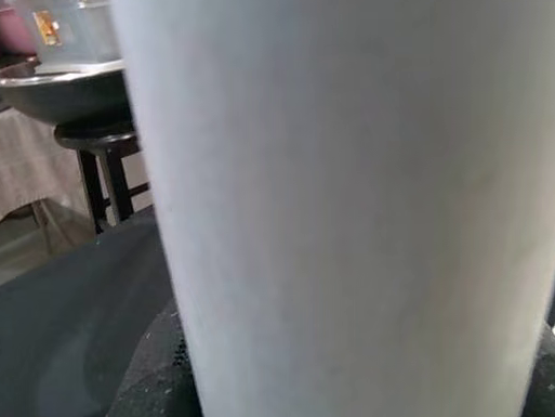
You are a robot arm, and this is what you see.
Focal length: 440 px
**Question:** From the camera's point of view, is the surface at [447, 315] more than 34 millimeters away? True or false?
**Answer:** true

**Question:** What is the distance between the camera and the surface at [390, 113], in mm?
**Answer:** 41 millimeters

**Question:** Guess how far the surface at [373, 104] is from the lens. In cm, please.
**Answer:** 4 centimeters

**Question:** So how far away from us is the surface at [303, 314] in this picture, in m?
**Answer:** 0.05 meters

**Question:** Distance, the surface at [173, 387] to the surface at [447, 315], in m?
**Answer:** 0.04 meters

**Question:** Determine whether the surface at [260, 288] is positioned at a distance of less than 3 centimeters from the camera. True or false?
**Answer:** false

